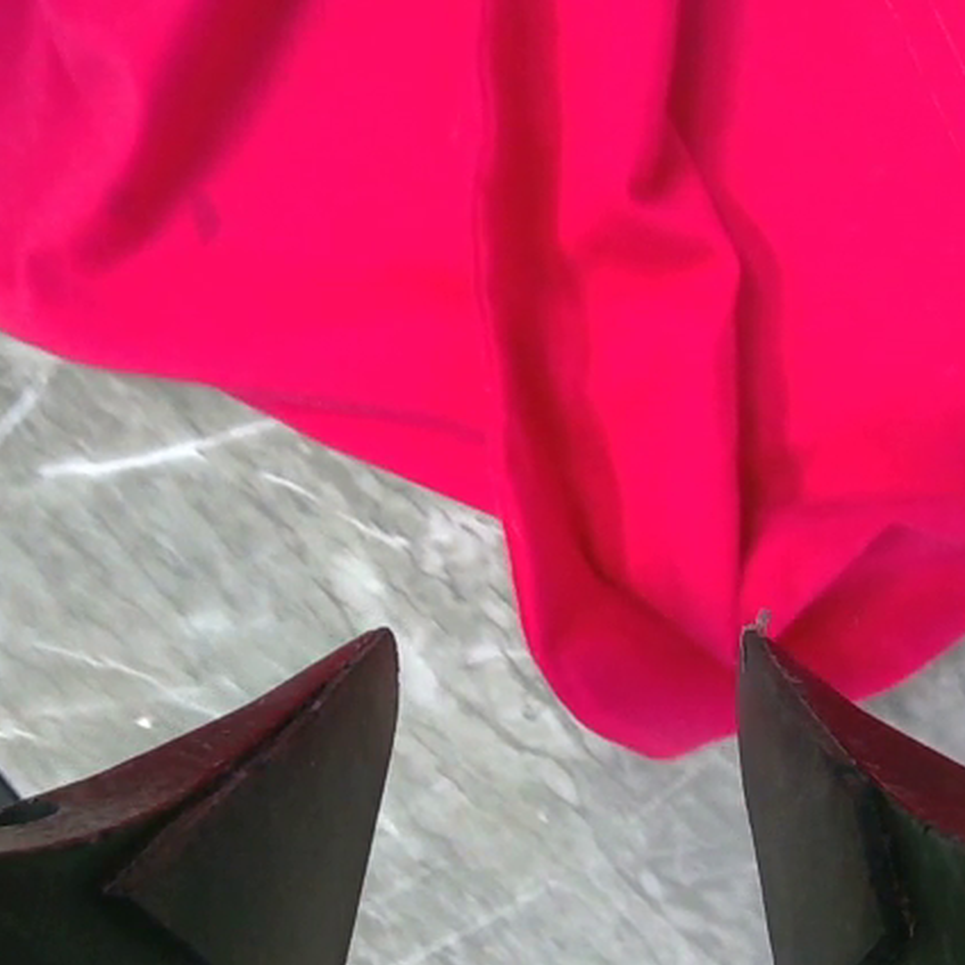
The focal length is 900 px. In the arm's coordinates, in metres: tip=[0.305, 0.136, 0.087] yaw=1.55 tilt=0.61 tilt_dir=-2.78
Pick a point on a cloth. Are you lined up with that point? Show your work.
Cloth: pixel (749, 297)
Where the gripper would land if it went straight down: (636, 546)
Offset right in the picture ≈ 0.021 m
Offset up in the picture ≈ 0.053 m
Picture right, in the arm's axes = (cos(yaw), sin(yaw)) = (cos(1.55), sin(1.55)) = (0.021, 1.000)
Picture up, in the arm's axes = (-sin(yaw), cos(yaw)) = (-1.000, 0.021)
Move = offset right * picture right + offset up * picture up = 0.021 * (0.021, 1.000) + 0.053 * (-1.000, 0.021) = (-0.053, 0.022) m
Goal = tip + move = (0.305, 0.136) + (-0.053, 0.022) = (0.252, 0.158) m
Distance to move = sqrt((-0.053)^2 + 0.022^2) = 0.057 m
Lined up (within 0.02 m)? 0.057 >= 0.02, so no
